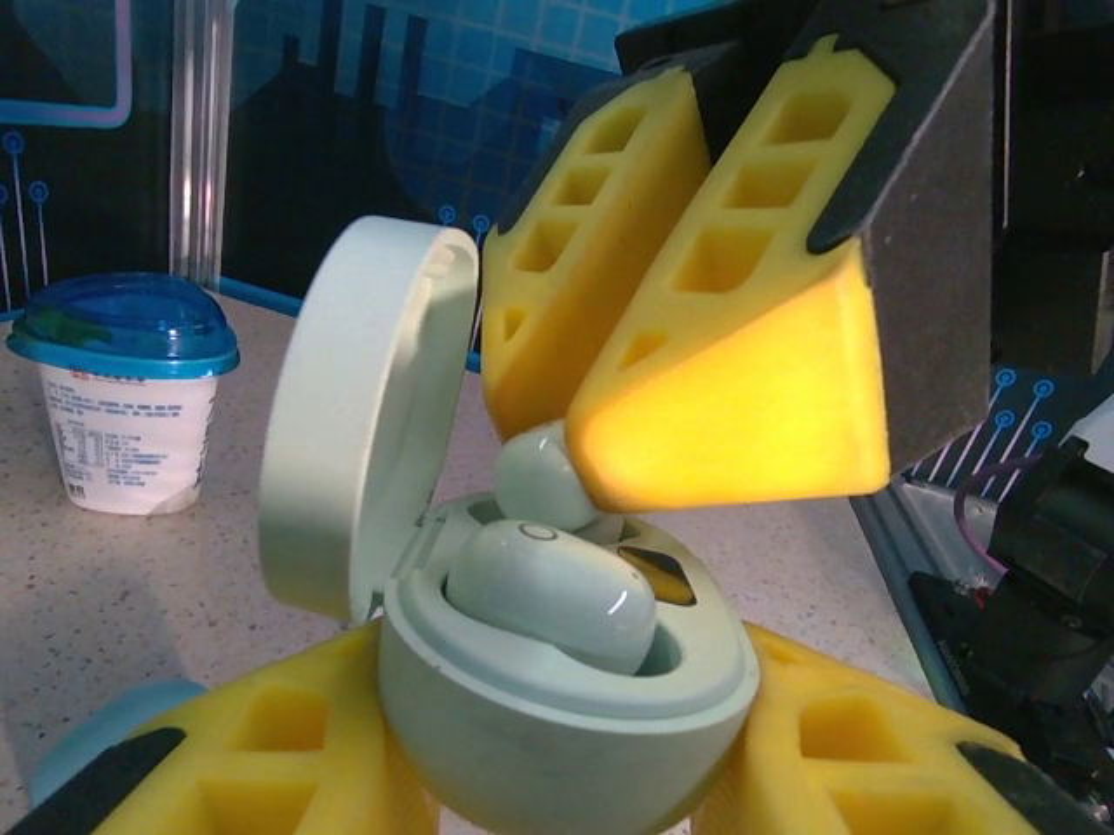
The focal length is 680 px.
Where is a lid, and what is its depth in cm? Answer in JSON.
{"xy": [357, 435], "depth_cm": 6.5}
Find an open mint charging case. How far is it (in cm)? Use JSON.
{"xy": [523, 705], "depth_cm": 5.4}
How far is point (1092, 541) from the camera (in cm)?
33.9
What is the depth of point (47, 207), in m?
0.58
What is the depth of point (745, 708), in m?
0.06
